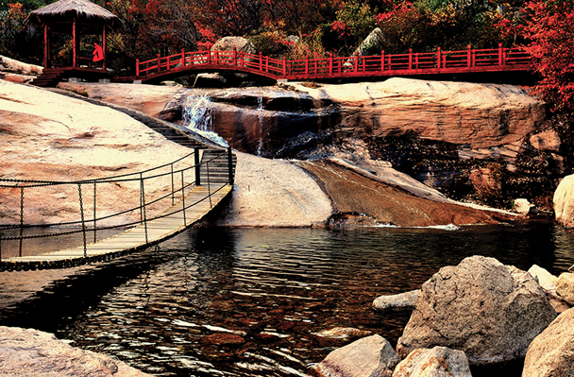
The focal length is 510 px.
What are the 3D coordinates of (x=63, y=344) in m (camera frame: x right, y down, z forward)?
(-2.53, 1.76, 5.76)

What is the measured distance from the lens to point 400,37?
95.1 ft

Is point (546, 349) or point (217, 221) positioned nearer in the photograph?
point (546, 349)

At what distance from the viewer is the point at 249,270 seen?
417 inches

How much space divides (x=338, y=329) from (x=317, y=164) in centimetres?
1407

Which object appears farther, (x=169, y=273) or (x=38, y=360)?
(x=169, y=273)

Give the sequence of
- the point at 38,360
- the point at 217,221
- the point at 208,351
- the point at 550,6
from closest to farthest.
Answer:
the point at 38,360, the point at 208,351, the point at 217,221, the point at 550,6

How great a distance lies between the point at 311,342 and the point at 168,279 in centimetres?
427

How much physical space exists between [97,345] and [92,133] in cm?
1315

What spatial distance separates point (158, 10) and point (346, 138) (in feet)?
76.7

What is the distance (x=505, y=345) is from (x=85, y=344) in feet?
17.2

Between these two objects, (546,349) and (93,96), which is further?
(93,96)

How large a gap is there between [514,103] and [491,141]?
2.23m

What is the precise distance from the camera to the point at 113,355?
628 centimetres

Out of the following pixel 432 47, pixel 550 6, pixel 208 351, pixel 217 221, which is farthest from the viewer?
pixel 432 47

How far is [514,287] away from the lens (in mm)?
6285

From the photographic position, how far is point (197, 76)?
30262mm

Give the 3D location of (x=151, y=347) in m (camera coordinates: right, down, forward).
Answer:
(-1.74, 2.03, 6.56)

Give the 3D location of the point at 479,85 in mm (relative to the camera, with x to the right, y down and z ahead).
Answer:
(9296, -4993, 24585)

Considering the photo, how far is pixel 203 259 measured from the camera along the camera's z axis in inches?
467

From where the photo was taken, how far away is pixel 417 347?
619 centimetres

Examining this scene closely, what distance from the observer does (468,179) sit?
22.4 meters

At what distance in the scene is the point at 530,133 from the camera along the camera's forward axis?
23.2m
